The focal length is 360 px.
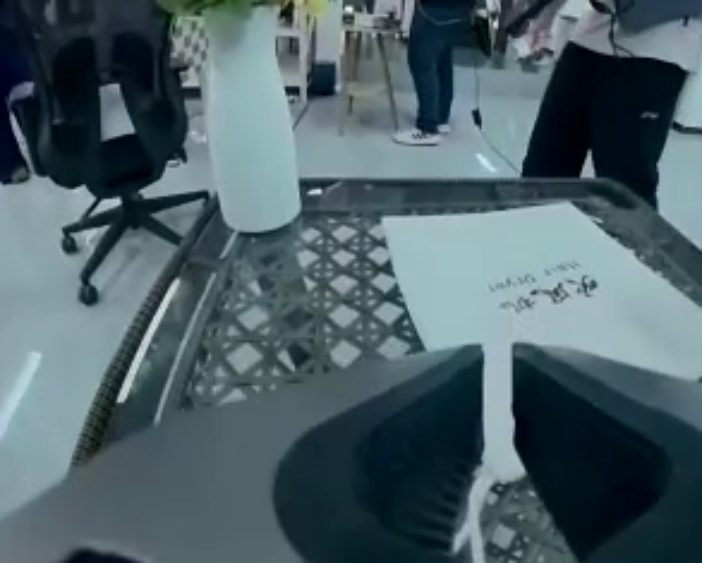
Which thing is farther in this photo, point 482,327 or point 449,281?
point 449,281

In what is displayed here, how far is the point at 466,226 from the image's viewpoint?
40.9cm

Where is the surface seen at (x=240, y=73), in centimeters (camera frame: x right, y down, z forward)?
(-11.7, -18.5, 32.2)

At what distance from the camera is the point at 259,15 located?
289 millimetres

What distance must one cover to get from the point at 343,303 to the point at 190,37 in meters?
2.268

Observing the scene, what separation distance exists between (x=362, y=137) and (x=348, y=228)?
7.069 feet

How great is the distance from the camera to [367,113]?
2790mm

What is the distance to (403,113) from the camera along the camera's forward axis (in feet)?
9.155

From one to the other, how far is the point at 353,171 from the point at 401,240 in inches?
67.21

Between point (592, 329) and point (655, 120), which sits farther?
point (655, 120)

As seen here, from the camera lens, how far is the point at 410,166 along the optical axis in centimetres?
204.7

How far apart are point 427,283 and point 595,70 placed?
0.821 m

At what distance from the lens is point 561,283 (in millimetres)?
316

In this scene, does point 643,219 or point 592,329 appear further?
point 643,219

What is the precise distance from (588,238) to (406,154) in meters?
1.960

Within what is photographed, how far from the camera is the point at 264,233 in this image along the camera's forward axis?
434mm

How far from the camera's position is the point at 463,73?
10.741 feet

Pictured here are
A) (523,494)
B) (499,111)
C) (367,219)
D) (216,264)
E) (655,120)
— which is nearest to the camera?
(523,494)

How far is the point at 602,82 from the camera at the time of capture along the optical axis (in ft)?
2.141

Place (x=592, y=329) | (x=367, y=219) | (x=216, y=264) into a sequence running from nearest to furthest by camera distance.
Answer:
(x=592, y=329) < (x=216, y=264) < (x=367, y=219)

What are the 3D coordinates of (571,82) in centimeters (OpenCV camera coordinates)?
(57.7, -53.4, 75.0)

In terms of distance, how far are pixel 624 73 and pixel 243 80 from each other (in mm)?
834

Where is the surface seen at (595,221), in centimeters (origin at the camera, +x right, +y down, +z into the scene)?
(32.1, -6.6, 40.5)
